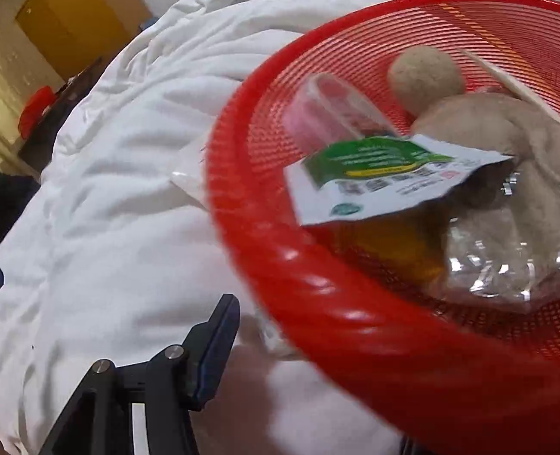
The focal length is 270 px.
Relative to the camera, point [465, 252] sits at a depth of 71 millimeters.
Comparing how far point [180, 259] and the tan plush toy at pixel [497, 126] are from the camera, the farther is point [180, 259].
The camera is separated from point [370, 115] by 135 millimeters.
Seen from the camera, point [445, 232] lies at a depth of 78 millimeters.
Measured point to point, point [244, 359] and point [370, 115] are 143 millimeters apart.
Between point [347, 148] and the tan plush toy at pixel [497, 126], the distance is 72 millimeters.
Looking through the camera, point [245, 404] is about 93 millimeters away.
